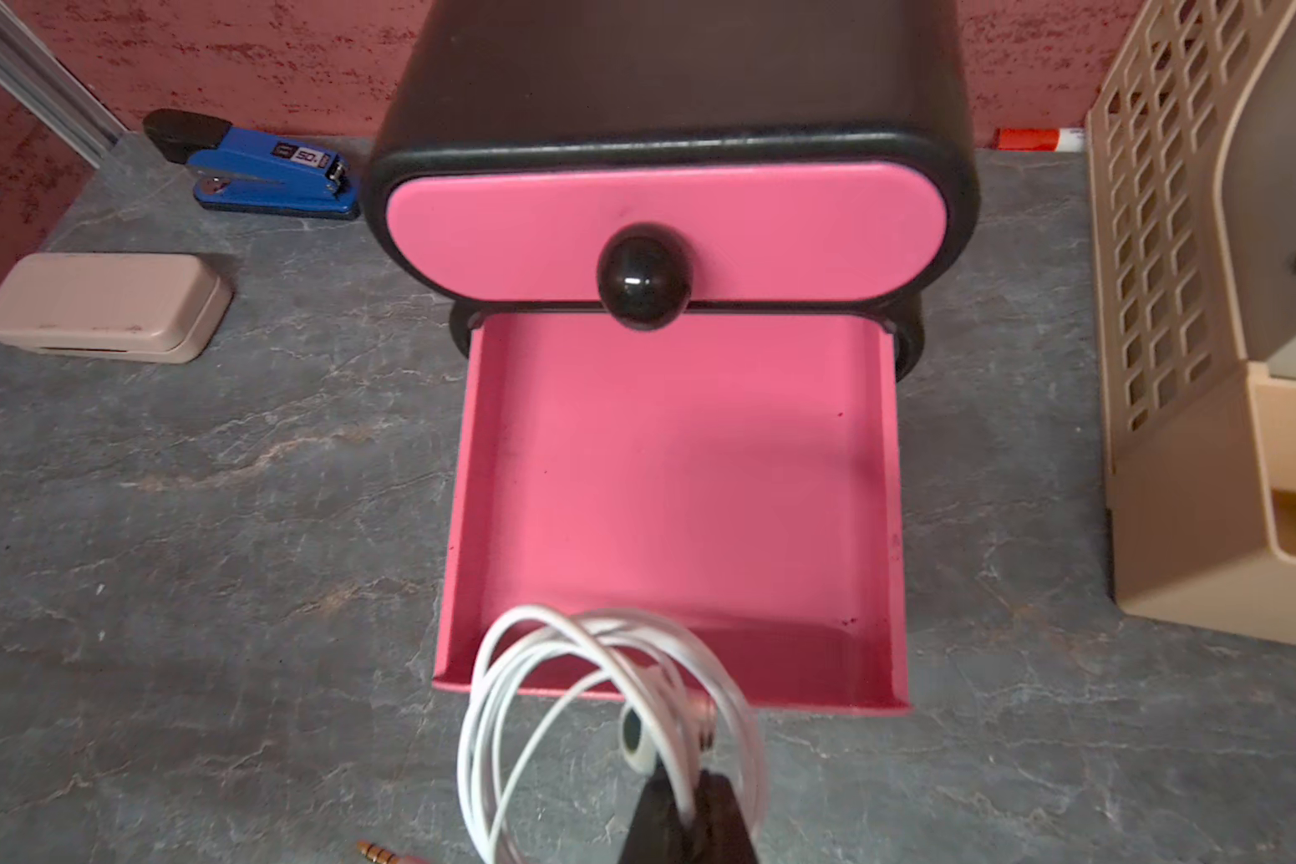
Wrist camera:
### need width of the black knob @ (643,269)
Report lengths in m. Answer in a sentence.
The black knob @ (643,269) is approximately 0.028 m in width.

